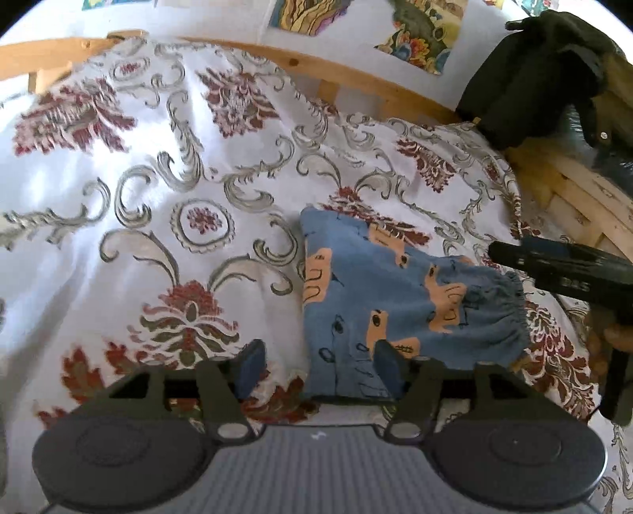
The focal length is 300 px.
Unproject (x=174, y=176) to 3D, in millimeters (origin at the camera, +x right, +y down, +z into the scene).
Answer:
(-155, -105, 273)

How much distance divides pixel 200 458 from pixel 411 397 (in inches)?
2.21

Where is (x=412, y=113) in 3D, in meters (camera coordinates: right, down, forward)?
(0.263, -0.458, 0.714)

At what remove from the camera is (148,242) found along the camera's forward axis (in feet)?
0.67

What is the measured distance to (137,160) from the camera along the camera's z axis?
9.12 inches

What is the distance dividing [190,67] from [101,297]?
395mm

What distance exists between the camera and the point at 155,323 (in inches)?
6.63

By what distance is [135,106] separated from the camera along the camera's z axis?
0.26m

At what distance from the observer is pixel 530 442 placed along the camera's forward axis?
0.04m

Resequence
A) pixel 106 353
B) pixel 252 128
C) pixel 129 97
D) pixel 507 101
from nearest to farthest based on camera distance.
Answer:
pixel 106 353 < pixel 129 97 < pixel 252 128 < pixel 507 101

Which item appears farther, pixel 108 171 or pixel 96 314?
pixel 108 171

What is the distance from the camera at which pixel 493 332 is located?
0.723 ft

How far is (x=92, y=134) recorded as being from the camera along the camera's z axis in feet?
0.60

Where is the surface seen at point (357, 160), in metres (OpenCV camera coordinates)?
(0.061, -0.180, 0.439)

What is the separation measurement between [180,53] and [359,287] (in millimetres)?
482

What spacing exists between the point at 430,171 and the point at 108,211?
20.63 inches

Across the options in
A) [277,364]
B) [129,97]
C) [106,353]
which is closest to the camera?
[106,353]

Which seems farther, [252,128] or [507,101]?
[507,101]

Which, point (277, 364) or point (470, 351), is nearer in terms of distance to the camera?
point (277, 364)

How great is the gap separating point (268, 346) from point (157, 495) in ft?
0.51

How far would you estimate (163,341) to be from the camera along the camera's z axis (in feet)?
0.53

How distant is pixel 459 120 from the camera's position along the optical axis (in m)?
0.70

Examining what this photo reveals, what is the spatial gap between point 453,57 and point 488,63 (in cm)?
14.8
